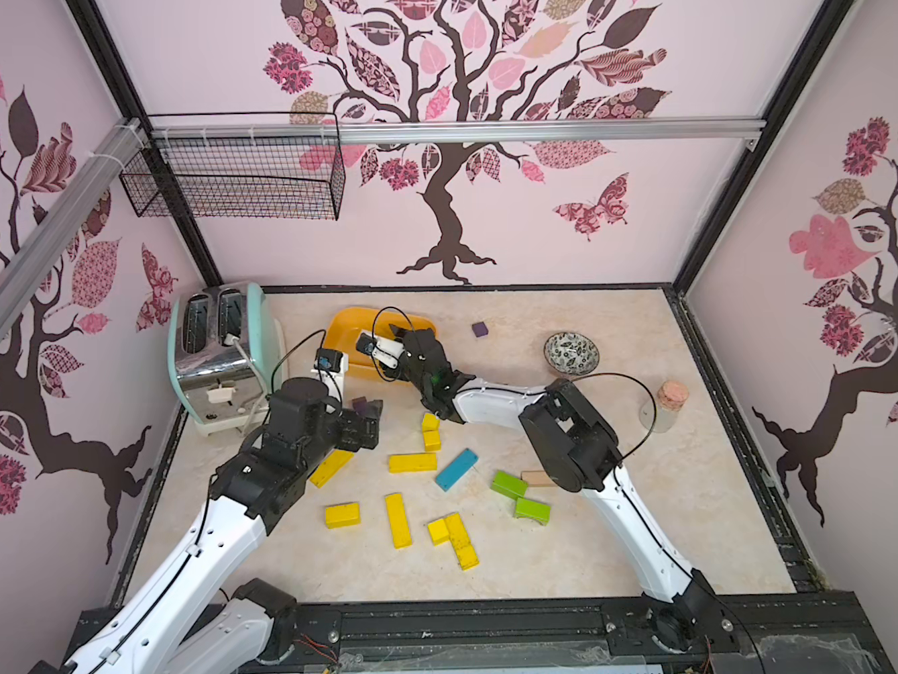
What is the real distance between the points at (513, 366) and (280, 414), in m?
0.638
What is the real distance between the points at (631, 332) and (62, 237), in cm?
110.4
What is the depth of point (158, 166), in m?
0.951
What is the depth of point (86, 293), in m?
0.800
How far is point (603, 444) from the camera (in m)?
0.645
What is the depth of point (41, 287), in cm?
70.5
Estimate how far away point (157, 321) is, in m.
1.006
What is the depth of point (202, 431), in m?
0.947
